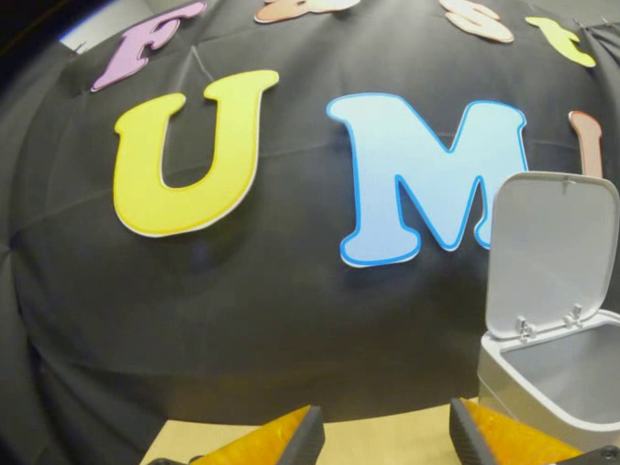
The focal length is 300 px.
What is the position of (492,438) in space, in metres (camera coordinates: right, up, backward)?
(0.063, -0.085, -0.066)

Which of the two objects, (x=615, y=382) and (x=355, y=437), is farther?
(x=355, y=437)

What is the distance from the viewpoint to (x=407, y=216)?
1.477 ft

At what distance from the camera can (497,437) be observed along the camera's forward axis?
0.214ft

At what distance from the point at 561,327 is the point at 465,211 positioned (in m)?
0.276

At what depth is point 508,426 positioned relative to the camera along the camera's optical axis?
7.2 cm

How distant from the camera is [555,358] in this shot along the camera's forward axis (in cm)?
24.3

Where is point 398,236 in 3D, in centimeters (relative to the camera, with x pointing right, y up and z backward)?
(13.9, -0.5, -44.8)

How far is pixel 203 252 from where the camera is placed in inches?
17.66

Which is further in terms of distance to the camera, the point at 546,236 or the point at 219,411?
the point at 219,411

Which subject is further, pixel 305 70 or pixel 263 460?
pixel 305 70

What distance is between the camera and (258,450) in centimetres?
8.0

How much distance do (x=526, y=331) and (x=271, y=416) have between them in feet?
1.608

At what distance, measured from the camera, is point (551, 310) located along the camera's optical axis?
0.255 meters

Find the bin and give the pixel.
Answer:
(592, 388)

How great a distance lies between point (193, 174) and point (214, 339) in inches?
12.19

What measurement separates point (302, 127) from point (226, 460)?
46.3cm

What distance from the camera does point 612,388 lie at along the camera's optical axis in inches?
6.85
